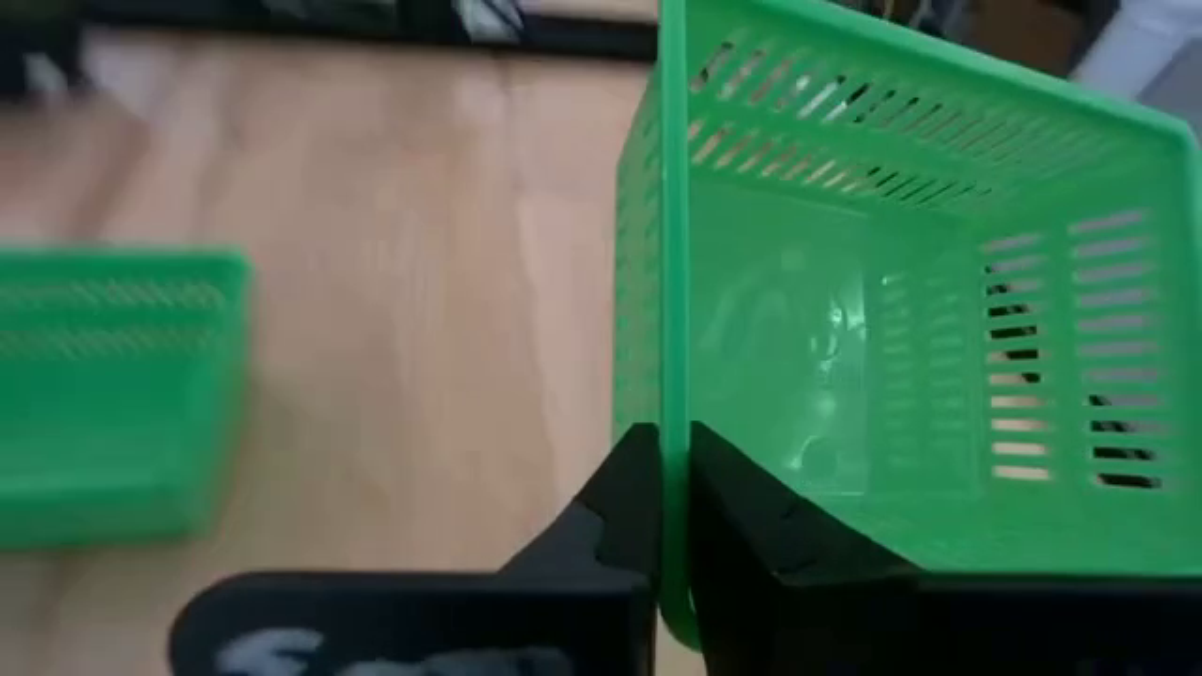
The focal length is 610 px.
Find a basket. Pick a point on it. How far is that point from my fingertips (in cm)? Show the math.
Where the fingertips would meet: pixel (662, 445), depth ≈ 10.9 cm
Basket: pixel (123, 320), depth ≈ 26.8 cm
Forward = object depth − fingertip depth = 26.8 − 10.9 = 15.9 cm
Right of the fingertips ≈ -22.5 cm
Down from the fingertips ≈ -2.8 cm
Total distance = √(forward² + right² + down²) = √(15.9² + (-22.5)² + (-2.8)²) = 27.7 cm
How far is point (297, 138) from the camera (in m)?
0.418
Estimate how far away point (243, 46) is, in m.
0.491
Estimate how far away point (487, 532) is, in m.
0.254
